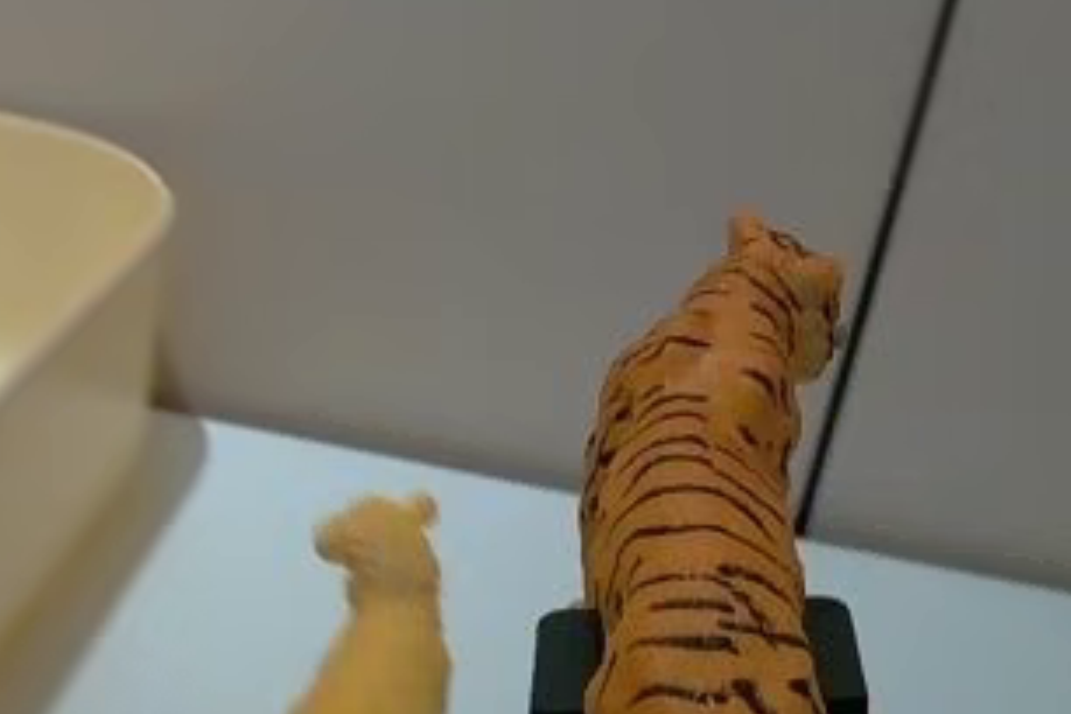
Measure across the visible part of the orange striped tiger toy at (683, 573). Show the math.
Real size ≈ 2.7 cm
Edges: (584, 570), (804, 577)
Size in pixels = √((804 - 584)² + (577 - 570)²) = 220 px
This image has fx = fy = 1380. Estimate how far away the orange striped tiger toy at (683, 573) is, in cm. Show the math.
Distance from the camera = focal length · real size / size in pixels = 1380 · 2.7 / 220 = 16.9 cm
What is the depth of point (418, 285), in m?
0.388
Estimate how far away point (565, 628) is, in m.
0.169
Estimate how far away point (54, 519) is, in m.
0.315
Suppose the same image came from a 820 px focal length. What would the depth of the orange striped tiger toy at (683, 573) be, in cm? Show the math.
Distance from the camera = focal length · real size / size in pixels = 820 · 2.7 / 220 = 10.1 cm
